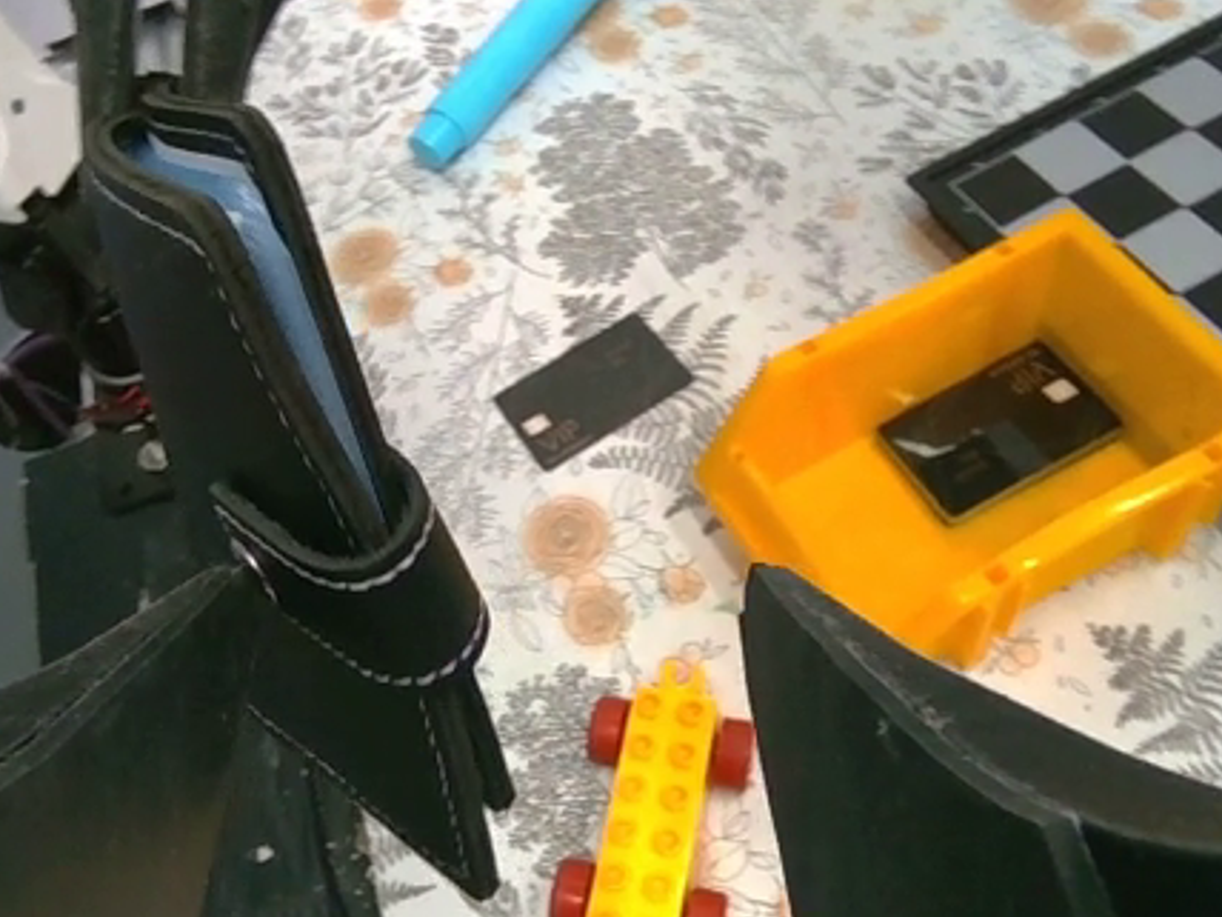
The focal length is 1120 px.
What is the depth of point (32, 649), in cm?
53.5
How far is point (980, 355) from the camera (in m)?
0.48
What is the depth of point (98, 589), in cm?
54.3
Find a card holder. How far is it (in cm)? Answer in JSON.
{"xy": [292, 487], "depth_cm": 12.6}
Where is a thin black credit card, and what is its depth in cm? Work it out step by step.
Position in the image: (623, 372)
Endpoints: (520, 436), (664, 344)
Span in the image = sqrt((664 - 520)**2 + (436 - 344)**2) = 171 px
Physical span ~ 8.4 cm
Distance = focal length * physical span / span in the image = 1120 * 8.4 / 171 = 55.0 cm
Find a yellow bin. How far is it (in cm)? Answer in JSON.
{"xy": [800, 475], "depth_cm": 49.3}
